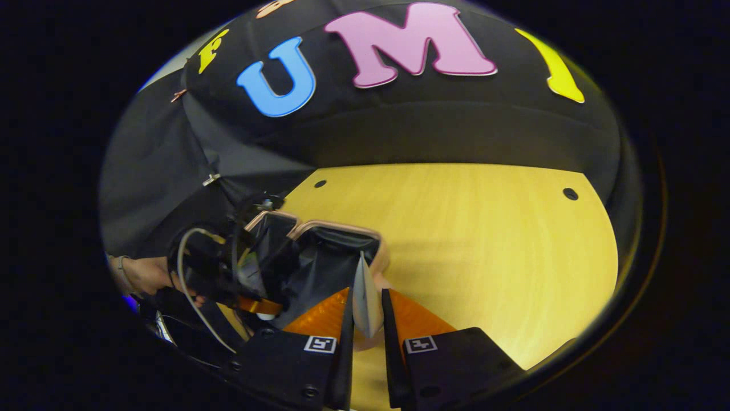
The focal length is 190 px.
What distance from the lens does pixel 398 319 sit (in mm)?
89

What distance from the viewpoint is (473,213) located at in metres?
0.374

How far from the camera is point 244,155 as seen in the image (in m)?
0.700

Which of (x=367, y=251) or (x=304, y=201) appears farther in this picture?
(x=304, y=201)

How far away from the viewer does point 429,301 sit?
0.264 metres

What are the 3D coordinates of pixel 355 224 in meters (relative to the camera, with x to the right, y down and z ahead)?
(-0.029, 0.042, 0.490)

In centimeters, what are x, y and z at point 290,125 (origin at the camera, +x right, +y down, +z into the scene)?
(-28.9, -36.5, 58.4)

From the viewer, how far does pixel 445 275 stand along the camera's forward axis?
291mm

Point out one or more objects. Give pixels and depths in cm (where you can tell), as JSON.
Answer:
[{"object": "yellow table", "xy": [485, 240], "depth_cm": 31.0}, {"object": "thin pale packet", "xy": [365, 297]}]

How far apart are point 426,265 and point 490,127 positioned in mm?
445

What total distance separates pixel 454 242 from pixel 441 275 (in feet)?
0.287

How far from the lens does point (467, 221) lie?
14.35 inches

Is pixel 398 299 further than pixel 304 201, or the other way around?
pixel 304 201

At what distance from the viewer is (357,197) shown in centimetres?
58.2

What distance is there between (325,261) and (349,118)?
47.4cm

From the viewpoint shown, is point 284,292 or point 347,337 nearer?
point 347,337

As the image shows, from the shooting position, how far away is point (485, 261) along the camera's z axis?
10.93 inches

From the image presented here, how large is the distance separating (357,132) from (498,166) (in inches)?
19.17
